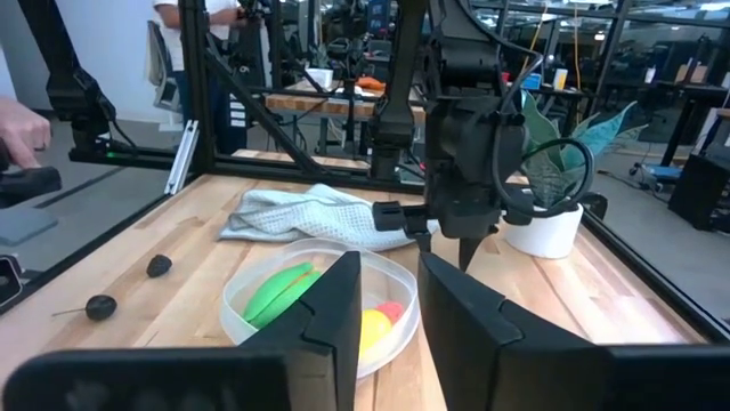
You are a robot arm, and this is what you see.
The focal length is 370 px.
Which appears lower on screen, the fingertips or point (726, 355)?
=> Point (726, 355)
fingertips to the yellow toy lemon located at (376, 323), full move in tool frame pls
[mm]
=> Right: 2mm, down: 155mm and forward: 172mm
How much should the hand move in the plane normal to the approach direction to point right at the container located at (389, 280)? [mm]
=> Right: 20mm and down: 169mm
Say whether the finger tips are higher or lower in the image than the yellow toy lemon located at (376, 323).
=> Higher
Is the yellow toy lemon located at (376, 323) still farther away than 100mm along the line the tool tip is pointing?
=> Yes
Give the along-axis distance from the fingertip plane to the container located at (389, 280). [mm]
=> 265mm
